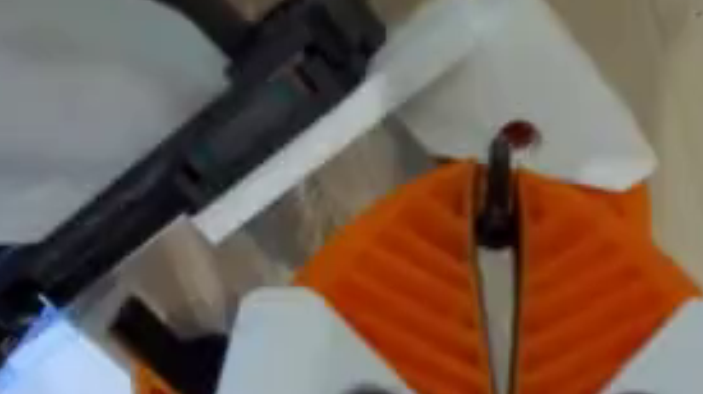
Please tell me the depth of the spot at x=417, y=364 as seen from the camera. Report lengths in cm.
12.3 cm
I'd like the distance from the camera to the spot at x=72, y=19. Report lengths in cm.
16.3 cm
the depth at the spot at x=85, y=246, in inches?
8.4 in
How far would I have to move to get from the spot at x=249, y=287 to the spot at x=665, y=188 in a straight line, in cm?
19.3 cm
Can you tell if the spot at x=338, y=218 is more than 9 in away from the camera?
yes
